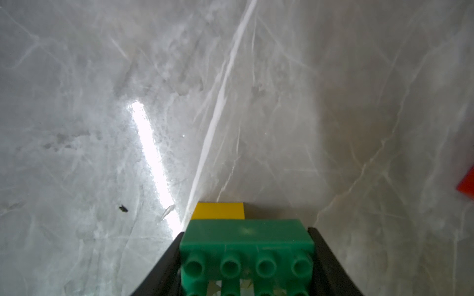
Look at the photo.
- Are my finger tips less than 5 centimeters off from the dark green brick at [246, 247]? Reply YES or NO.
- YES
